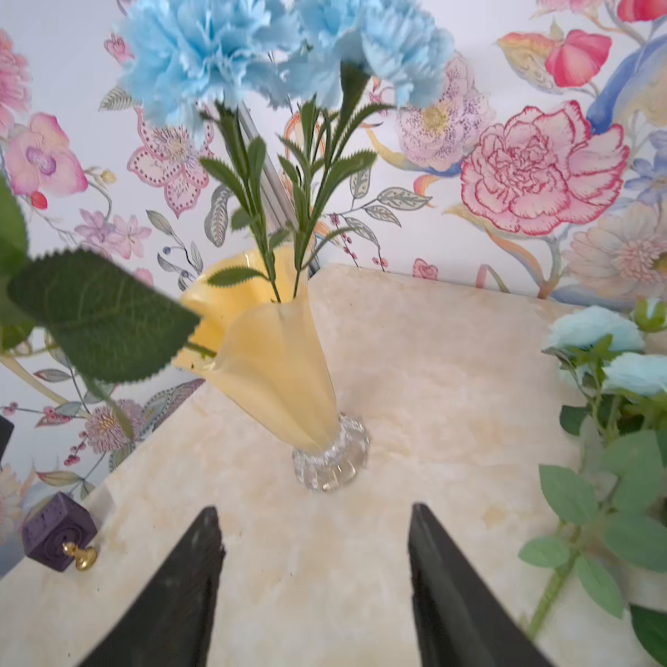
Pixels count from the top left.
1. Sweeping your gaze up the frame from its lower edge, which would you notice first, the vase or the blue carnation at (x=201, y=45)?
the vase
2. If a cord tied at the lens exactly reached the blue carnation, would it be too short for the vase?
yes
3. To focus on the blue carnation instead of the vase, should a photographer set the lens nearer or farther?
nearer
